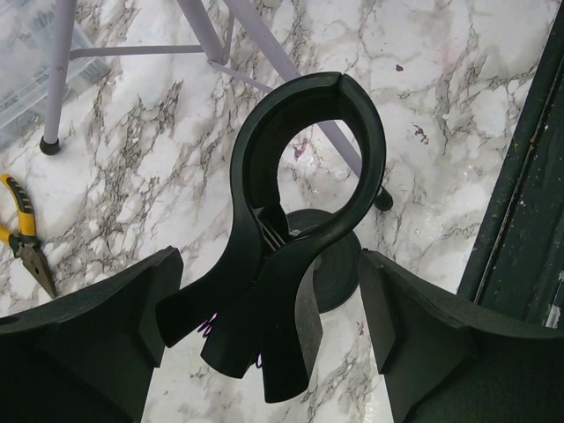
### Tell me the distance between the camera and pixel 228,18. I need it in inches. Roughly is fine.
17 inches

### Roughly how far is pixel 54,235 from pixel 228,18 in the actual scene? I need it in inches. Roughly is fine.
13 inches

### Please compare pixel 105,183 and pixel 330,96 and say which is nearer to the camera.
pixel 330,96

### Please tell me whether pixel 54,235 or pixel 263,297 is farther from the camera.
pixel 54,235

